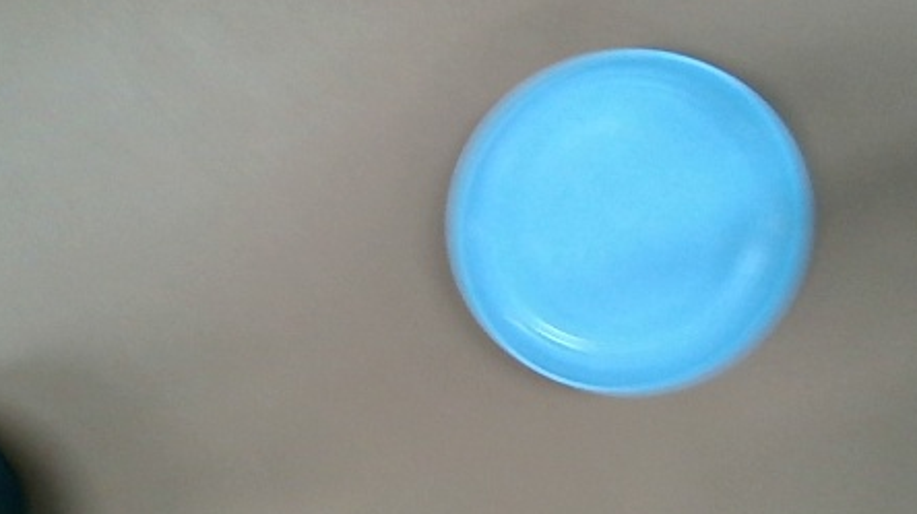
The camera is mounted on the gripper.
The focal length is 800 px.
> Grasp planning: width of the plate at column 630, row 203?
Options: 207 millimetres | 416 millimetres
207 millimetres
